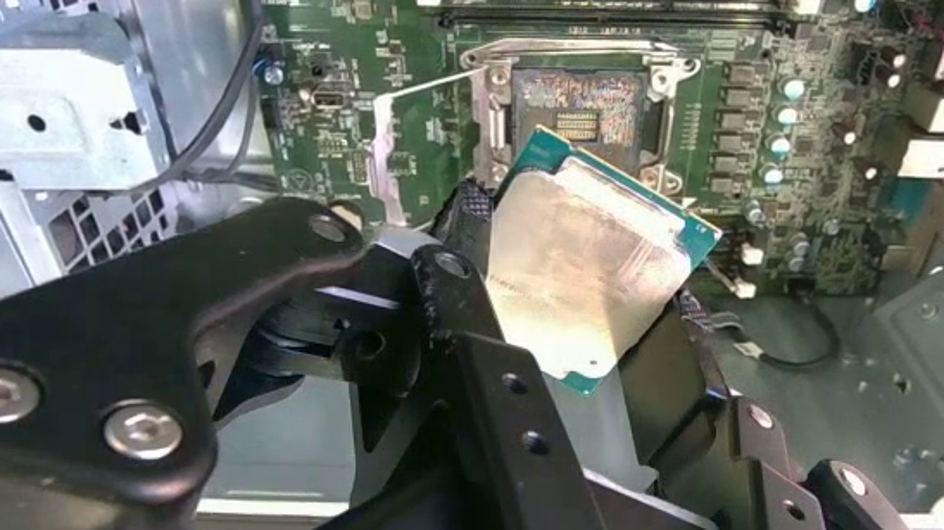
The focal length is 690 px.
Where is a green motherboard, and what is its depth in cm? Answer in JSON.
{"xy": [729, 52], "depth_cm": 29.0}
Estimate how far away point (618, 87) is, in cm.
29.7
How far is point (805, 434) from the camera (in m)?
0.29
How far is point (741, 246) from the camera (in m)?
0.33
